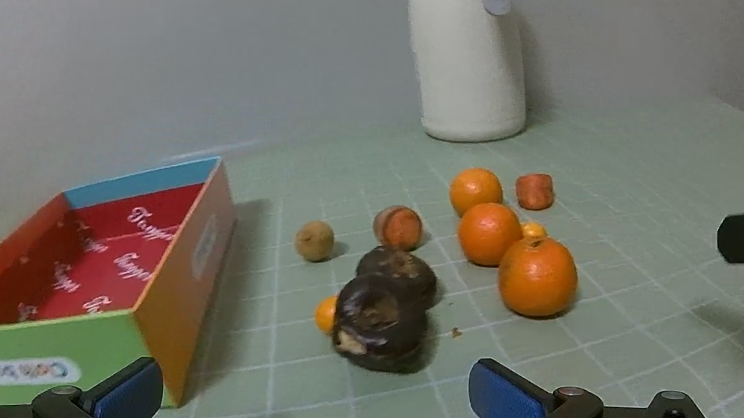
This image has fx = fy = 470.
Find the true width of the small tan fruit at column 316, row 239.
Options: 1.0 inches | 1.6 inches

1.0 inches

Let me know the depth of the small tan fruit at column 316, row 239.
Options: 12.1 inches | 17.5 inches

12.1 inches

In this picture, how far from the camera is the box at column 106, row 279?
Options: 13.5 inches | 25.4 inches

13.5 inches

